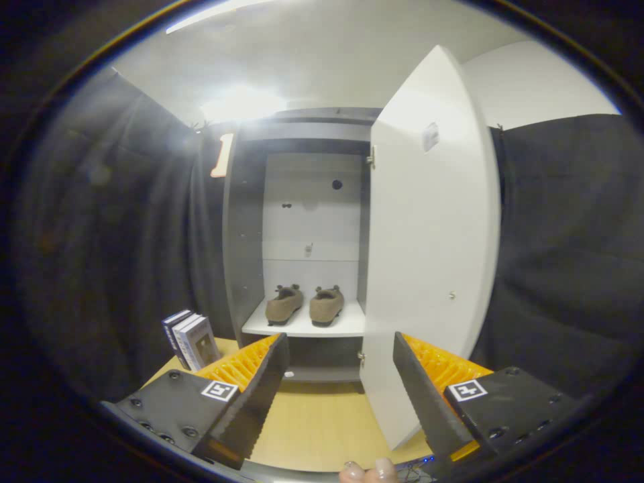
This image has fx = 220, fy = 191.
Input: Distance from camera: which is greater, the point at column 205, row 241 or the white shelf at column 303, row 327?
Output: the point at column 205, row 241
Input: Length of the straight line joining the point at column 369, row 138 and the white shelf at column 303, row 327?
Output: roughly 59.5 cm
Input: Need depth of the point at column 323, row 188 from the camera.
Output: roughly 78.2 cm
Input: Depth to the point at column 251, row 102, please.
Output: roughly 103.4 cm
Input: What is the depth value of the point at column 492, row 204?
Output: roughly 15.3 cm
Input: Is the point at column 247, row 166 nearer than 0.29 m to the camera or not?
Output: no
